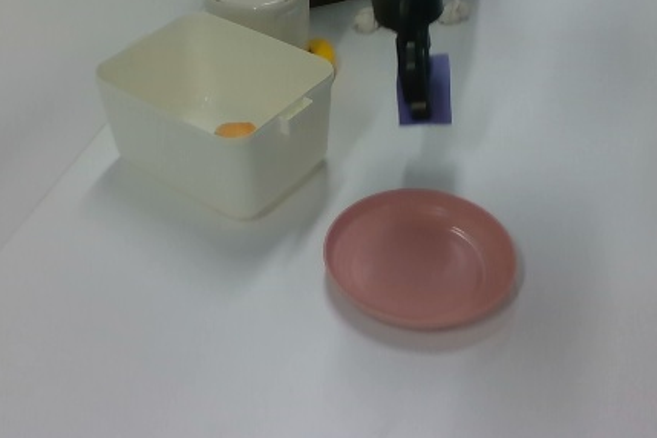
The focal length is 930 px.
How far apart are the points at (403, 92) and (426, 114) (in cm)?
6.4
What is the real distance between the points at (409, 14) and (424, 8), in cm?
1.7
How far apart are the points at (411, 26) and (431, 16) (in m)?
0.023
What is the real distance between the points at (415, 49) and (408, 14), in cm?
4.2
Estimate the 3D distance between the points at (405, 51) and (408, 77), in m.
0.031
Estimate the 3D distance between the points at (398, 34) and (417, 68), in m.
0.041
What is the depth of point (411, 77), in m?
0.963
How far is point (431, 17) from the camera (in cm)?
96.0
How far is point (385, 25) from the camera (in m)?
0.972
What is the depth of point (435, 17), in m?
0.964
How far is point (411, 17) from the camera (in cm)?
95.3
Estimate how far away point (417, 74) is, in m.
0.958
